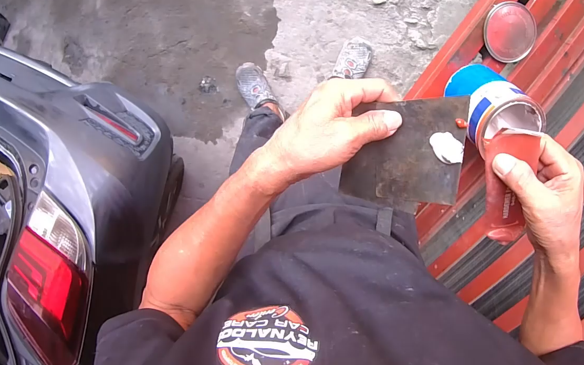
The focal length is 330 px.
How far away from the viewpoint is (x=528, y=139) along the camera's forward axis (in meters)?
0.219

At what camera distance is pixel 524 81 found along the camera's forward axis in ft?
2.141

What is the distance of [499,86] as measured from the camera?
1.781 ft

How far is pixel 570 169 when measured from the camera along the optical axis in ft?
0.659

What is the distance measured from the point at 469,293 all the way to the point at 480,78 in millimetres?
612

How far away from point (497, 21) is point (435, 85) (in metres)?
0.226

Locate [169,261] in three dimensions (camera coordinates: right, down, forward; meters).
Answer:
(-0.128, 0.078, 0.311)

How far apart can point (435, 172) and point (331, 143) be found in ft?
0.406

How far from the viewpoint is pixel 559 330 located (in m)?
0.246

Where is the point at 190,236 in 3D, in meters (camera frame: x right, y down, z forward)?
(-0.102, 0.051, 0.308)

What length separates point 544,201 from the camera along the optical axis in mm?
211

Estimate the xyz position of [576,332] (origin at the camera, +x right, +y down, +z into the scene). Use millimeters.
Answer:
(332, 183, 243)

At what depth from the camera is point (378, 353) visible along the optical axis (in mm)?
200

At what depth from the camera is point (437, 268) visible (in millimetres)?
920

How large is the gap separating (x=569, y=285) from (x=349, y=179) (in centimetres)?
26.1

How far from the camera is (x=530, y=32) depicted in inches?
22.42
